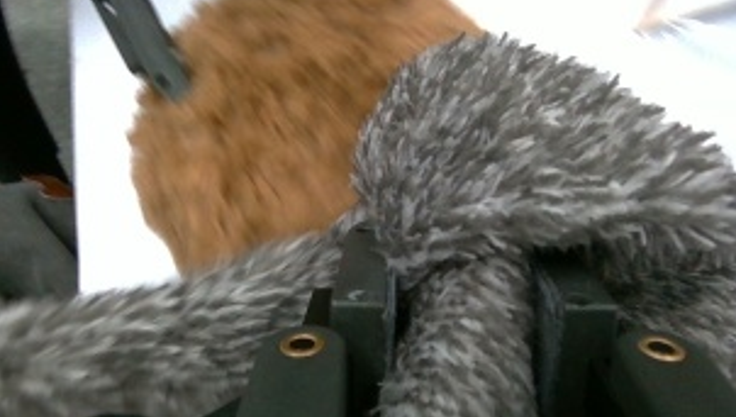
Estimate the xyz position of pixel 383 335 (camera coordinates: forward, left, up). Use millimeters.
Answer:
(73, -2, -18)

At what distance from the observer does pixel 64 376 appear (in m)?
0.085

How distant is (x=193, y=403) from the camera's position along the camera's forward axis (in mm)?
87

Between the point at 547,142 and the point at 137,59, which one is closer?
the point at 547,142

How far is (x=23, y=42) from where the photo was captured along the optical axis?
128.3 centimetres

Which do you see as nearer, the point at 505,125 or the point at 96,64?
the point at 505,125

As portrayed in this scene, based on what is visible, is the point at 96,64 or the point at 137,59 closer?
the point at 137,59

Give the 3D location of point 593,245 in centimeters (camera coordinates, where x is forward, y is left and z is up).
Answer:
(7.9, -3.4, -0.6)

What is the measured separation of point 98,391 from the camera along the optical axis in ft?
0.281

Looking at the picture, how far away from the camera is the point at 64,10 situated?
1.349 m

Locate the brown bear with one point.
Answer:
[274, 113]

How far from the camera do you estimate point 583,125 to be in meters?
0.085

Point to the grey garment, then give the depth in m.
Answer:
[466, 379], 0.068 m

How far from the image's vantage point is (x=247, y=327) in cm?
9.1

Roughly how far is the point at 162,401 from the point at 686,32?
0.325 m

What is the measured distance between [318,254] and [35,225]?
305mm

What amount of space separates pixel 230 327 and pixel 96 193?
198 millimetres

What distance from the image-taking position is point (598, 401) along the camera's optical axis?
66 millimetres

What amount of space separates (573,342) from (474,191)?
1.05 inches
